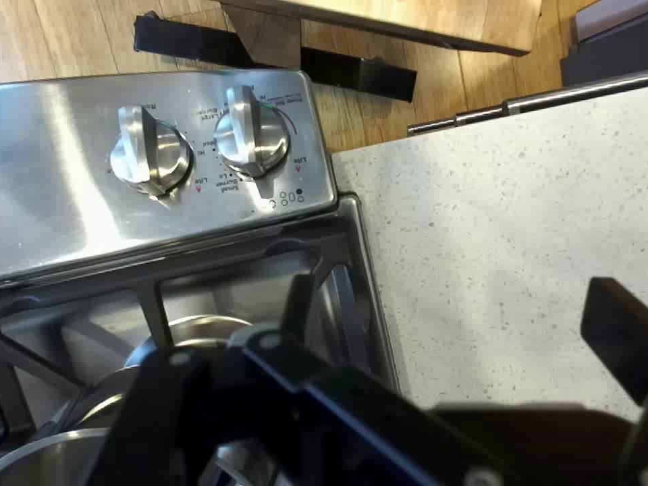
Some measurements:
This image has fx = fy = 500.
**Which is at less depth: the spot at x=113, y=323 or the spot at x=15, y=65?**
the spot at x=113, y=323

**The spot at x=420, y=114 or the spot at x=636, y=281, farther from camera?**
the spot at x=420, y=114

**Give me the range from the camera to the spot at x=185, y=59.**
about 1138 mm

**Camera-to-spot at x=154, y=432 range?**
about 90 mm

